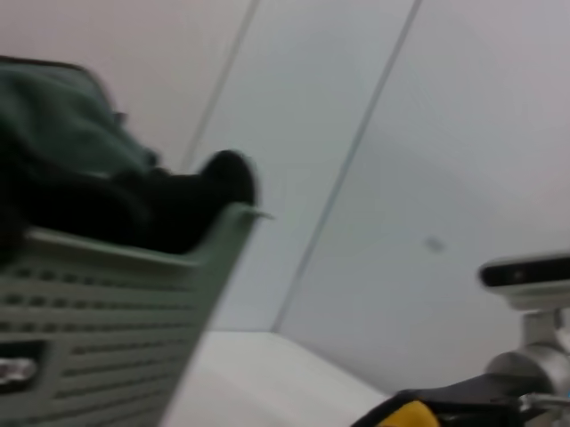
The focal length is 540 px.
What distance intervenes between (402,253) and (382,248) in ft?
0.114

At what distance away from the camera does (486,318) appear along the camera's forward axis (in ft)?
2.934

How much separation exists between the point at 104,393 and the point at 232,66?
499mm

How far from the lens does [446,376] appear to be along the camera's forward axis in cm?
90.4

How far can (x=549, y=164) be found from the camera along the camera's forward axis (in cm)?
90.1

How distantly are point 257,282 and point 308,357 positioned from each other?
183mm

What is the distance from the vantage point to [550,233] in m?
0.881

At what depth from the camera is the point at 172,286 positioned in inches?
10.57

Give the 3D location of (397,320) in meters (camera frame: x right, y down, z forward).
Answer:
(0.205, 0.182, 0.944)

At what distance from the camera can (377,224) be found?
38.20 inches

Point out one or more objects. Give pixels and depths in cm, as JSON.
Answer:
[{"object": "box wall", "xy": [108, 348], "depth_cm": 24.5}]

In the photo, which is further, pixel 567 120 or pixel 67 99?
pixel 567 120

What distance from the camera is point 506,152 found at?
3.036ft

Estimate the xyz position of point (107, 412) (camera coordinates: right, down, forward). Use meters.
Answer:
(-0.082, 0.094, 0.260)

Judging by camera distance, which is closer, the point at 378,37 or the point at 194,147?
the point at 194,147

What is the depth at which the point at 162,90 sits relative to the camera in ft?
1.926

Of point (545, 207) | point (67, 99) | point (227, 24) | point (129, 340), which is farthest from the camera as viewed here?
point (545, 207)

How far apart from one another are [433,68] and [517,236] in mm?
336
